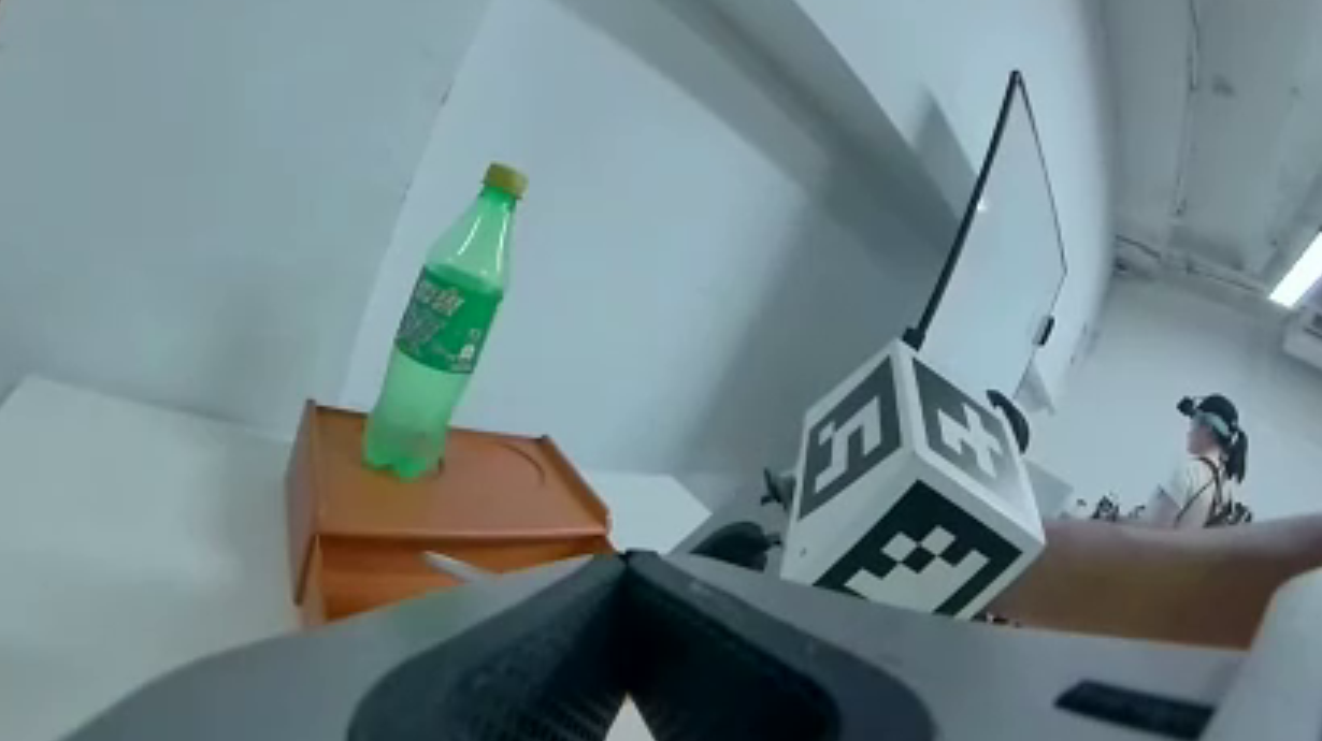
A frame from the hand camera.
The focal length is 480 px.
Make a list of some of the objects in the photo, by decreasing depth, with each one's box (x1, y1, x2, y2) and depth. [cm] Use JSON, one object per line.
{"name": "green plastic bottle", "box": [364, 164, 526, 480], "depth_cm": 30.9}
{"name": "brown box", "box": [287, 403, 616, 628], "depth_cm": 27.0}
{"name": "white marker cube", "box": [780, 342, 1045, 615], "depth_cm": 12.0}

